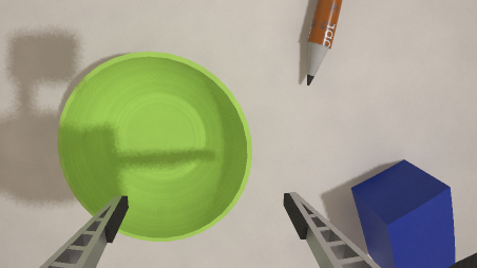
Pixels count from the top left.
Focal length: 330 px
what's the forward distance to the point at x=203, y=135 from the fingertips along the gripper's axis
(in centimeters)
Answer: Counting only the direction the gripper points, the point at x=203, y=135 is ahead of the jaw tips by 8.9 cm.
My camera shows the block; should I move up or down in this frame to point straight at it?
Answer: For the jaws to point directly at the block, the camera frame direction is down.
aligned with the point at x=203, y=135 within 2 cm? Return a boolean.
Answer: True
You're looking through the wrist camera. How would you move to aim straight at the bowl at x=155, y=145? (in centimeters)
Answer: The end effector points straight at the bowl after shifting 3.6 cm to the left and 0.2 cm up.
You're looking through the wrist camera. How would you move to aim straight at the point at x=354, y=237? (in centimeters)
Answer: Centering the claw on the point at x=354, y=237 means moving it 13.0 cm to the right and 8.6 cm down.
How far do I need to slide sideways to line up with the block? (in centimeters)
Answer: The off-center distance of the block from the gripper centerline is 13.4 cm to the right.
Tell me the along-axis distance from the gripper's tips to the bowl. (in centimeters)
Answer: The axial distance from the jaws to the bowl is 9.1 cm.
